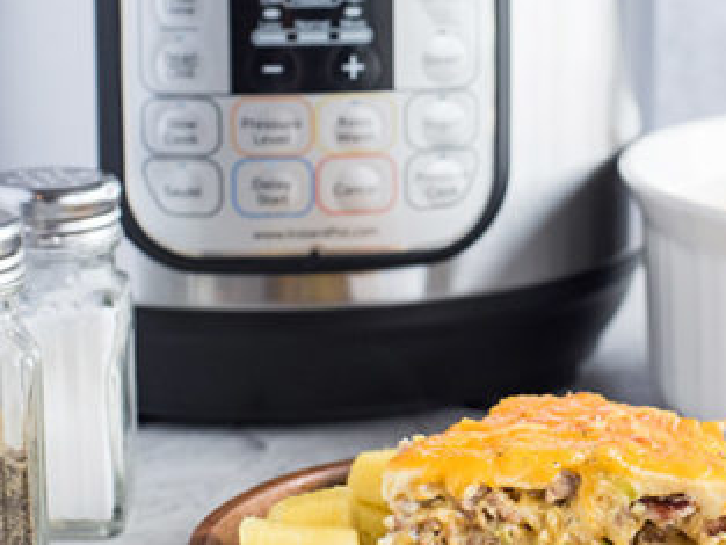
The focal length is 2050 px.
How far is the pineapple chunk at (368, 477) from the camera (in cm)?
81.5
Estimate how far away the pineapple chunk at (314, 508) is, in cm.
81.7
